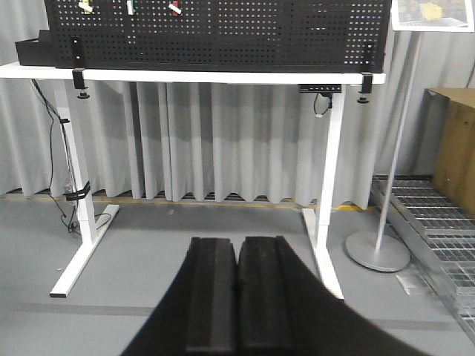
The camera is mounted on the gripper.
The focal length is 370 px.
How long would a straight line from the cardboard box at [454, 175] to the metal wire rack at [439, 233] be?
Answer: 37.6 centimetres
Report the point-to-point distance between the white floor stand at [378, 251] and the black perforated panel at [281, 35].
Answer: 107.6 centimetres
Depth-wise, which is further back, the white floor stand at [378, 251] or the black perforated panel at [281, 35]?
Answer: the white floor stand
